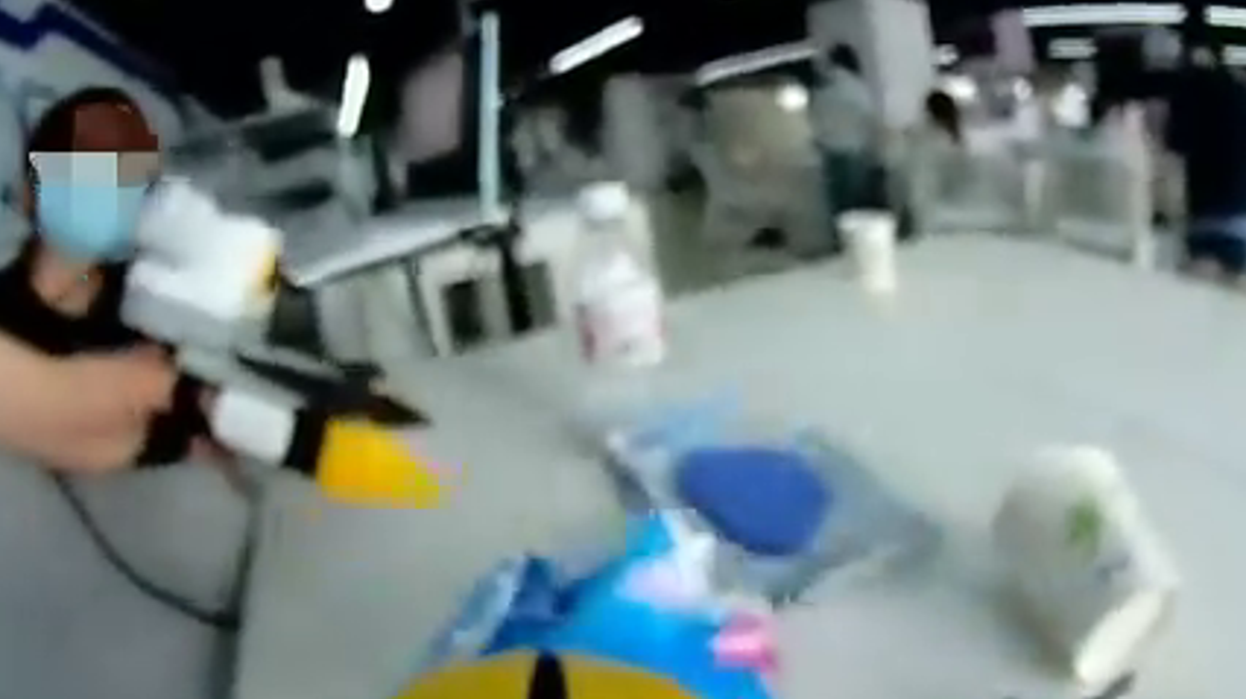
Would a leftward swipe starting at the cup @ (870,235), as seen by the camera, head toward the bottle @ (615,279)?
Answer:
Yes.
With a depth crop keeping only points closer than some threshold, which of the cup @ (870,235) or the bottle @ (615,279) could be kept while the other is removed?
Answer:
The bottle.
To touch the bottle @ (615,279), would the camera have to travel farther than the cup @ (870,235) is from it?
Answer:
No.
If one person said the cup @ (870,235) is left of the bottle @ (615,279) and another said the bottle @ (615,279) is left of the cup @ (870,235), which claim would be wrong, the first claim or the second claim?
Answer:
The first claim.
